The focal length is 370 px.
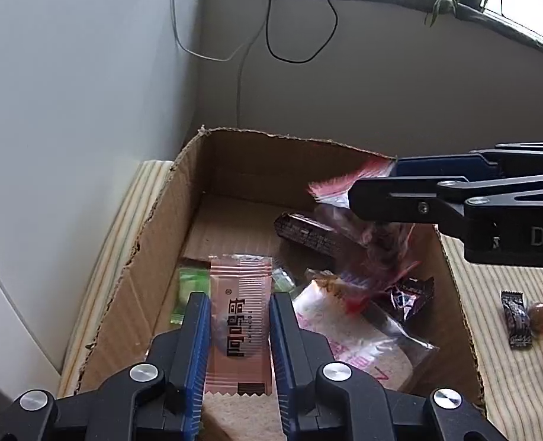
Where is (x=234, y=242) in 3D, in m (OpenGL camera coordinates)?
(-0.027, -0.016, -0.267)

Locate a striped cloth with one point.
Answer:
[537,385]

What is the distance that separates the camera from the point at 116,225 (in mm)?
277

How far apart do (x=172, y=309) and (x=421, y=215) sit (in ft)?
0.51

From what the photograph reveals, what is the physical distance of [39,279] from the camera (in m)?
0.16

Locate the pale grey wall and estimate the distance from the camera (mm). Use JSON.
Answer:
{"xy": [395, 83], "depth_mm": 667}

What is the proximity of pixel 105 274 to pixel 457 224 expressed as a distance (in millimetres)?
225

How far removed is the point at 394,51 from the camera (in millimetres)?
627

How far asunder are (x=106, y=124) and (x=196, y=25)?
0.38 m

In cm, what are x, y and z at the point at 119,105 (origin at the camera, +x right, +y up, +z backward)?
(-11.9, 9.1, -26.1)

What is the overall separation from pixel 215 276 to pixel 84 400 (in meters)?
0.06

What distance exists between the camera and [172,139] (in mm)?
496

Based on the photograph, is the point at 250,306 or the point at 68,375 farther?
the point at 68,375

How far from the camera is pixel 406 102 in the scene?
27.24 inches

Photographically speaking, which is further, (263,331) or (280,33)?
(280,33)

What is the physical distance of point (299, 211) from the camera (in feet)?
1.01

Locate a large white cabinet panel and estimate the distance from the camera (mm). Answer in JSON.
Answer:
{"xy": [22, 53], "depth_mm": 118}

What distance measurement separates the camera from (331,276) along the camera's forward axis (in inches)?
8.43

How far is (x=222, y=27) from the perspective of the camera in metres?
0.60

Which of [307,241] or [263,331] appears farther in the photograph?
[307,241]
